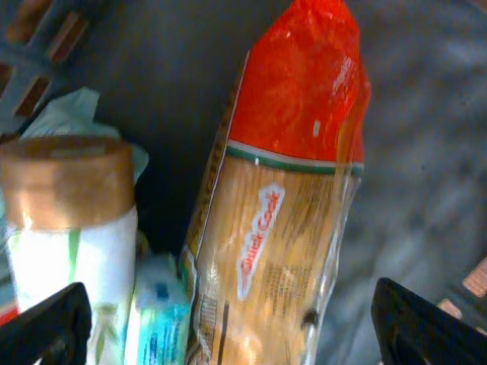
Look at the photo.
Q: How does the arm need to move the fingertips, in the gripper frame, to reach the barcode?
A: Left by 0.4 inches; down by 1.5 inches; forward by 1.1 inches.
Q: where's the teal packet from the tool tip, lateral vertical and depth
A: Left by 1.2 inches; down by 1.4 inches; forward by 0.9 inches.
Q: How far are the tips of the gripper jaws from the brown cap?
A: 2.5 inches.
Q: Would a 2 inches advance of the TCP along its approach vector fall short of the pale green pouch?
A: Yes.
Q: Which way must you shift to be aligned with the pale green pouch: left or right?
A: Left.
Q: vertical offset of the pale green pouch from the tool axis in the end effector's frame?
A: Up by 1.0 inches.
